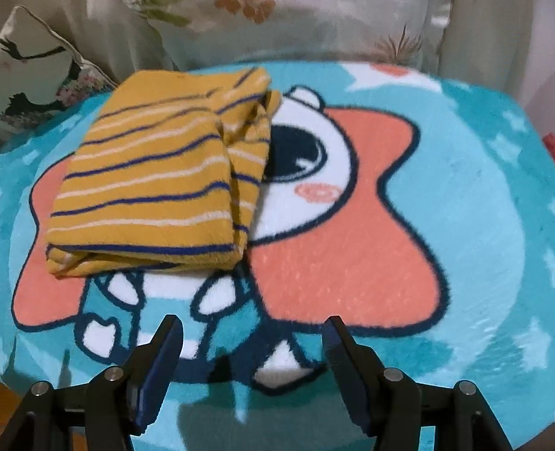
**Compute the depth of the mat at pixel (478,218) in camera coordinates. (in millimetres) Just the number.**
207

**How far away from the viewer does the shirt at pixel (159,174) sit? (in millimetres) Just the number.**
205

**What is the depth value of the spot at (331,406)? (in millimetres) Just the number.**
146

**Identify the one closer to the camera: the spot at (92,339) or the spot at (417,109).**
spot at (92,339)

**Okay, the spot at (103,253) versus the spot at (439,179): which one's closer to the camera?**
spot at (103,253)

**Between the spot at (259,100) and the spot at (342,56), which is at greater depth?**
spot at (342,56)

